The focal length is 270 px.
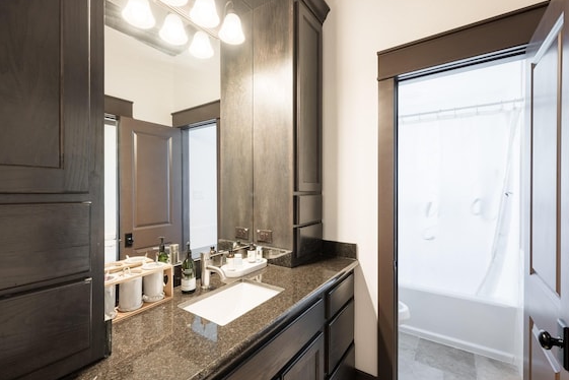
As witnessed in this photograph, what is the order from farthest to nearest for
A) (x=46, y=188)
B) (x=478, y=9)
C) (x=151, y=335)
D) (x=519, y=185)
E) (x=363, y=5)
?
(x=519, y=185)
(x=363, y=5)
(x=478, y=9)
(x=151, y=335)
(x=46, y=188)

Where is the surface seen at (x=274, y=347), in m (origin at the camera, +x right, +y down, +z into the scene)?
(-0.04, 0.59, 1.01)

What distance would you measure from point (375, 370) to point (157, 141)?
1.89m

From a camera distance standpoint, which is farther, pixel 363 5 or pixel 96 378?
pixel 363 5

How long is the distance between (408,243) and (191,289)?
233cm

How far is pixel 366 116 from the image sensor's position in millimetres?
1762

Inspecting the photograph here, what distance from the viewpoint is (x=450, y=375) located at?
2010mm

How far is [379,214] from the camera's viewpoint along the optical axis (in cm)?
171

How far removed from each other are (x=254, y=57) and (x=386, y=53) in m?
0.84

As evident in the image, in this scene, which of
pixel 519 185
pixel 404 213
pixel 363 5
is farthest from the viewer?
pixel 404 213

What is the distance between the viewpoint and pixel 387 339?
170 cm

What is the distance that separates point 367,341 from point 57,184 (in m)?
1.89

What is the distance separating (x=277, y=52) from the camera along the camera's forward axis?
5.61 feet

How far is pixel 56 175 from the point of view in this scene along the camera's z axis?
627 millimetres

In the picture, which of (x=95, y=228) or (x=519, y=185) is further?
(x=519, y=185)

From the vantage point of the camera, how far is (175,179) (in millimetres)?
1308

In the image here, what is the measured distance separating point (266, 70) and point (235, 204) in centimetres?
89

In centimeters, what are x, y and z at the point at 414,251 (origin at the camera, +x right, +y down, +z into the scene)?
(131, 62, 278)

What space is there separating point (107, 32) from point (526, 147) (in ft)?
6.24

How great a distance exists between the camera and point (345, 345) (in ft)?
5.47

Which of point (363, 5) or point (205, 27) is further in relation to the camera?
point (363, 5)

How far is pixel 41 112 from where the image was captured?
1.98 feet

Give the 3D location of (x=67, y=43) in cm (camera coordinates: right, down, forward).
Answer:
(-54, -36, 65)
